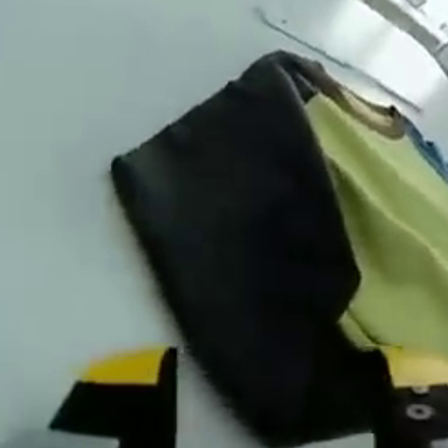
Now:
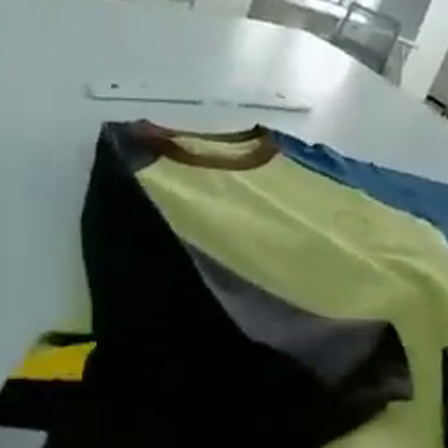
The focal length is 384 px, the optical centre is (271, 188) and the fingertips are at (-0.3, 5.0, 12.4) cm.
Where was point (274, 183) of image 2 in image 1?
[399, 156]
